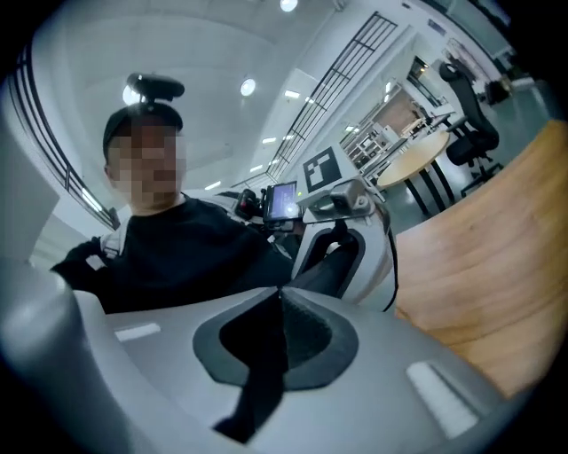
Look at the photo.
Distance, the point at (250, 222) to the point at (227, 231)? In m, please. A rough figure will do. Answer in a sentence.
The segment joining the point at (250, 222) and the point at (227, 231) has a length of 0.07 metres.

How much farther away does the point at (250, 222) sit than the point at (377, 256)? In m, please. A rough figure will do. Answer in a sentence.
The point at (250, 222) is more remote from the camera than the point at (377, 256) by 0.20 metres.

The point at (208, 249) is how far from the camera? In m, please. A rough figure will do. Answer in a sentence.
The point at (208, 249) lies at roughly 0.21 metres from the camera.

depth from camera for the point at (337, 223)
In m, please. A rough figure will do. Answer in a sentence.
In camera coordinates, the point at (337, 223) has a depth of 0.15 metres.

